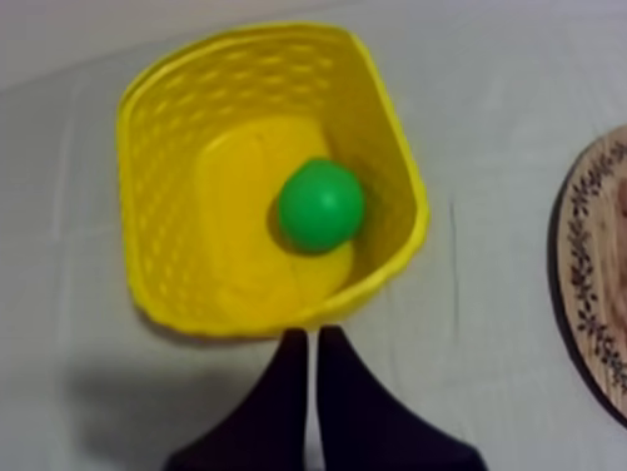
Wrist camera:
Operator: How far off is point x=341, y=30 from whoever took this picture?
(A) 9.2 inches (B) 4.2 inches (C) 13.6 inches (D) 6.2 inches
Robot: (C) 13.6 inches
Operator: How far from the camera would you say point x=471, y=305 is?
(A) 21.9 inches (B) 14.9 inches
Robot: (B) 14.9 inches
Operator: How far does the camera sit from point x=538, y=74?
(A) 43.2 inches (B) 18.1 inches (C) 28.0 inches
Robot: (B) 18.1 inches
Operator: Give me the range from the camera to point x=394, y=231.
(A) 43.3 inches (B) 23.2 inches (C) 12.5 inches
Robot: (C) 12.5 inches
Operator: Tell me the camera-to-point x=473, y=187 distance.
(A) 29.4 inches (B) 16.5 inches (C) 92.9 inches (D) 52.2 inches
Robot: (B) 16.5 inches
